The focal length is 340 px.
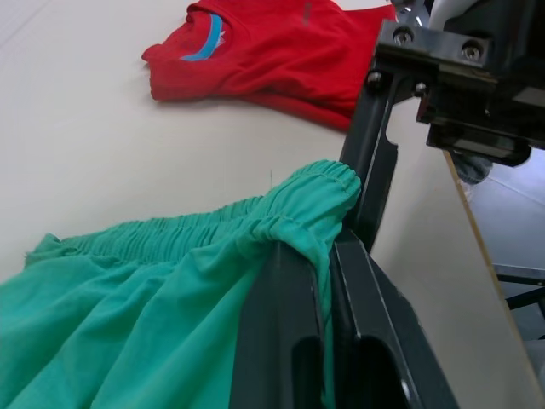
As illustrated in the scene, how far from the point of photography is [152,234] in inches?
5.63

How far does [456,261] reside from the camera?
19.7cm

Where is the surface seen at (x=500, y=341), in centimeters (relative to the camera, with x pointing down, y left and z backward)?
(7.0, -11.7, -16.9)

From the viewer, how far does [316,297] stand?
0.06m

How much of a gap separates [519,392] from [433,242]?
0.272 feet

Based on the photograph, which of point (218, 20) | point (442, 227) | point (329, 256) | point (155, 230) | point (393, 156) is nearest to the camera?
point (329, 256)

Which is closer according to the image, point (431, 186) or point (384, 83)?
point (384, 83)

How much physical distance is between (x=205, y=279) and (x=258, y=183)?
0.13 m

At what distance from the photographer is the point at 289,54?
0.29m

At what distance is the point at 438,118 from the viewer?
0.433ft

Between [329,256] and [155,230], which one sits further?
[155,230]

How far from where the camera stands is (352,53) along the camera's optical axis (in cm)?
30.9

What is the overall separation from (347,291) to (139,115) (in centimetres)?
24.7

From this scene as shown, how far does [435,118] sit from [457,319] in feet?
0.36

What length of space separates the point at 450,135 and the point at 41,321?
17.6cm

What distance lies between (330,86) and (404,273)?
165 mm

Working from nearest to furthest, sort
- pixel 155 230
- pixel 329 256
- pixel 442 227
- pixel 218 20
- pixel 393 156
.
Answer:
pixel 329 256, pixel 393 156, pixel 155 230, pixel 442 227, pixel 218 20

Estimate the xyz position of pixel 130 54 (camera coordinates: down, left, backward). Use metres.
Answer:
(-0.143, 0.135, -0.316)

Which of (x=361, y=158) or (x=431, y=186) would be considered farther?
(x=431, y=186)

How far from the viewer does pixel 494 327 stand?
0.569 feet

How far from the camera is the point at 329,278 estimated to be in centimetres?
7.0

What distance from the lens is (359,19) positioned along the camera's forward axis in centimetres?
35.0

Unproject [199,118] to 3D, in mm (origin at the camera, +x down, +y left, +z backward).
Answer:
(-67, 57, -262)
